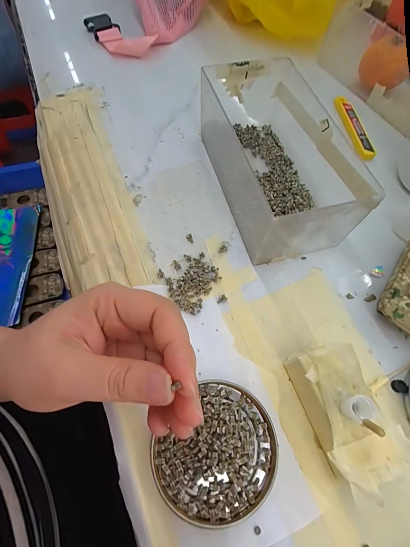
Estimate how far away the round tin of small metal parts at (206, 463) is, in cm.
18.6
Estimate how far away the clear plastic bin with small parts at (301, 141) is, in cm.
26.5
